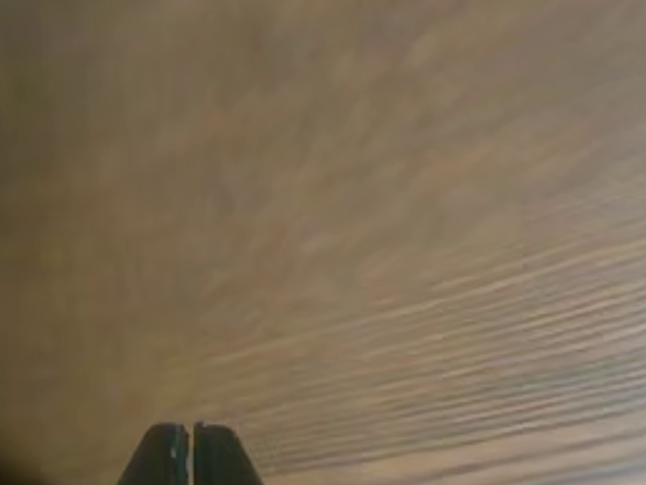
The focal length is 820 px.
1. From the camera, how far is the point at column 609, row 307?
24 centimeters.
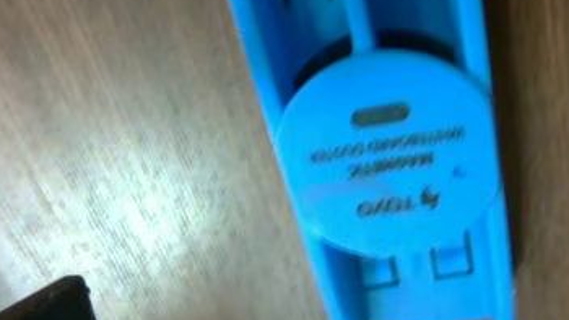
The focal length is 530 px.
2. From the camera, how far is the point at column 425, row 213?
13 centimeters.
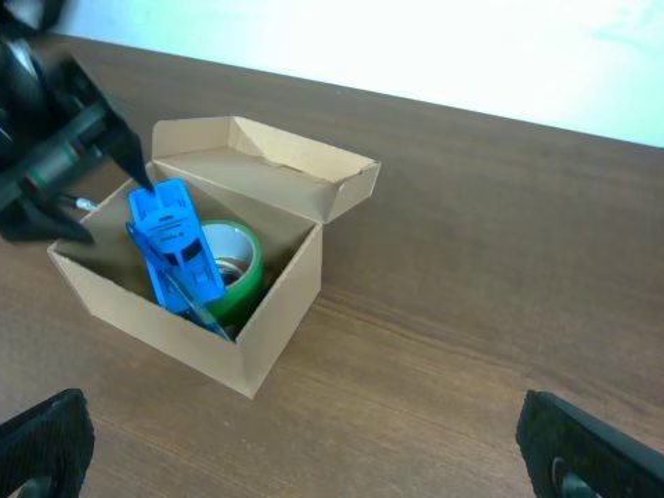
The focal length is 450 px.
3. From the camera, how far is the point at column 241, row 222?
45 centimeters.
